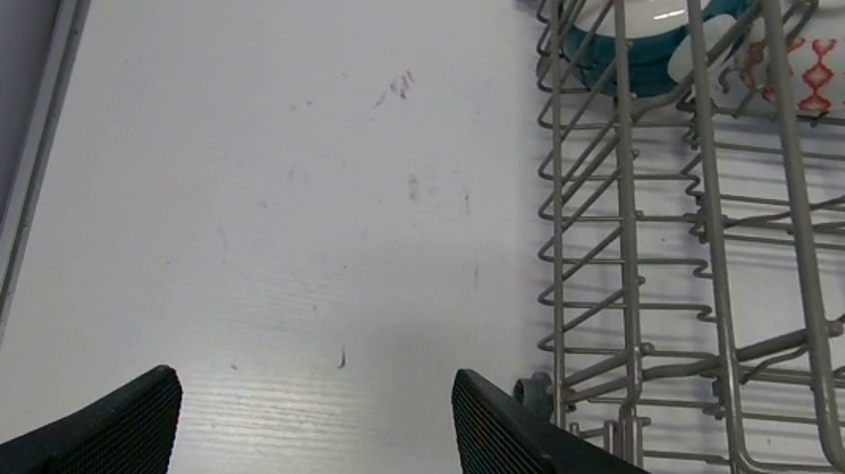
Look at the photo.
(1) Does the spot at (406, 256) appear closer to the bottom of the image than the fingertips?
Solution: No.
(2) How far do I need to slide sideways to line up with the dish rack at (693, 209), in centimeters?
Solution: 25 centimeters to the right.
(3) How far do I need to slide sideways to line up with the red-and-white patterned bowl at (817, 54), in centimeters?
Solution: 29 centimeters to the right.
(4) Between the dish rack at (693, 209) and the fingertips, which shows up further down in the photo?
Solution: The fingertips.
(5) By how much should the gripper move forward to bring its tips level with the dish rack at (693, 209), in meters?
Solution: Approx. 0.25 meters.
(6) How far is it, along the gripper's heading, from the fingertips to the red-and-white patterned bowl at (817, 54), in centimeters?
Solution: Approx. 28 centimeters.
